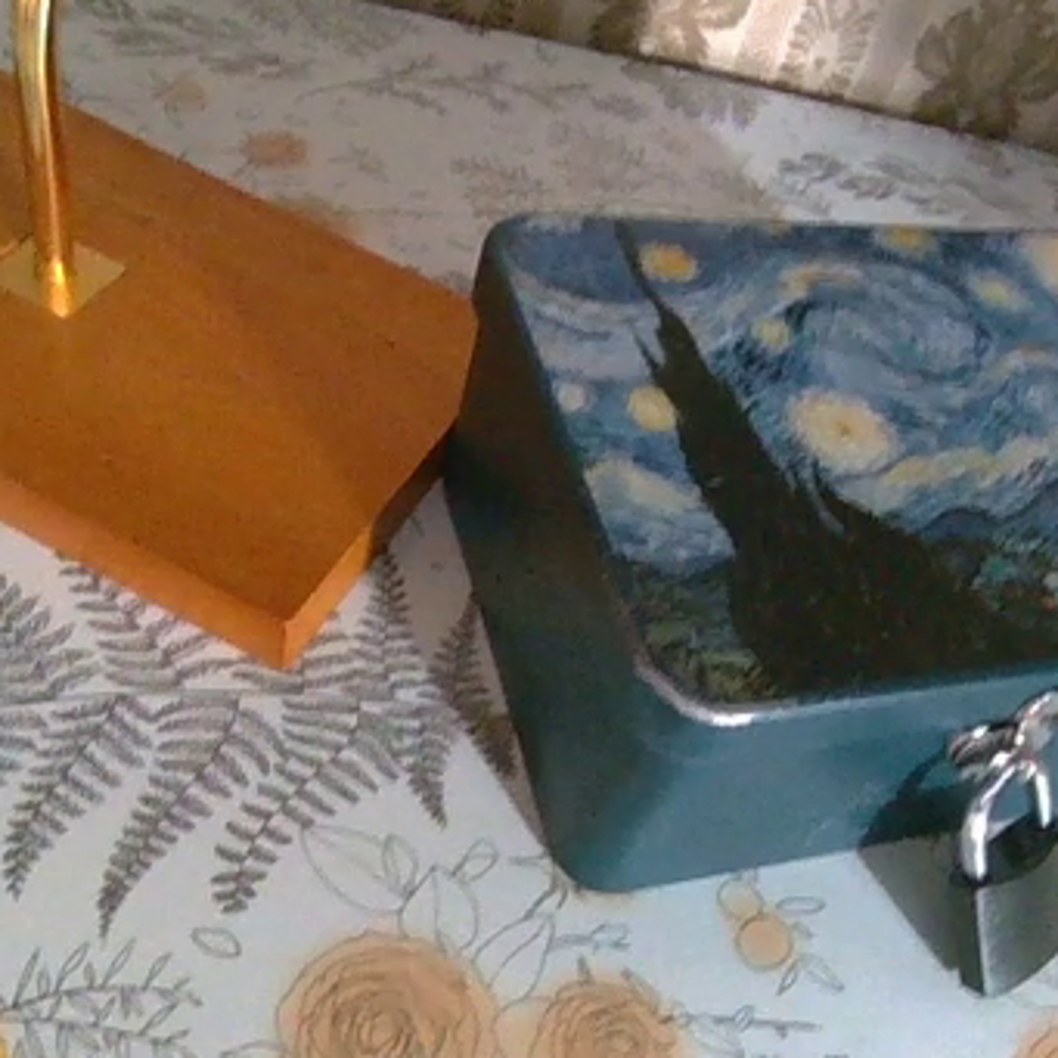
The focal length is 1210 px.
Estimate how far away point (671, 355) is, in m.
0.245
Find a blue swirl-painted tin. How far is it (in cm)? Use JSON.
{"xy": [898, 513], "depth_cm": 23.2}
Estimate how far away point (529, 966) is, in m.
0.237
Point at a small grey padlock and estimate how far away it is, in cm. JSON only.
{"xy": [1009, 882], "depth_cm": 24.2}
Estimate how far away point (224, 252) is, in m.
0.318
